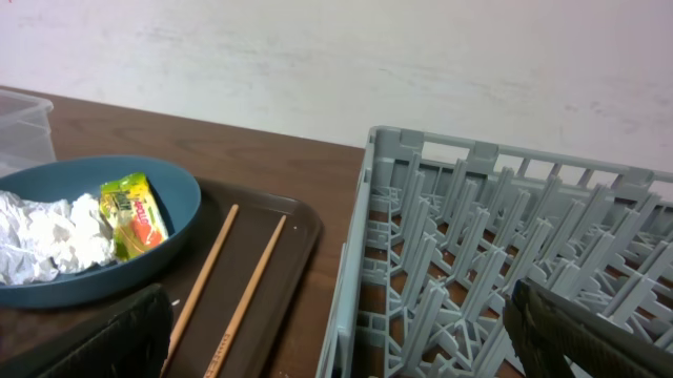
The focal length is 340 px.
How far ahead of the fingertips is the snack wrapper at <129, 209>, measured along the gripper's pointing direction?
23.2 cm.
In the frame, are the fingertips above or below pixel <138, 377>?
Above.
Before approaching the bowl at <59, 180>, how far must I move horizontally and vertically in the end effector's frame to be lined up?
Left by 29.5 cm and down by 7.2 cm.
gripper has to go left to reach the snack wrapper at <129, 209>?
Yep.
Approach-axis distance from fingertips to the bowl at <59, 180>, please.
25.8 cm.
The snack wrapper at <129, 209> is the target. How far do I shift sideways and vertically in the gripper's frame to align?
Left by 20.9 cm and down by 9.3 cm.
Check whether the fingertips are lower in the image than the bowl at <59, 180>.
Yep.
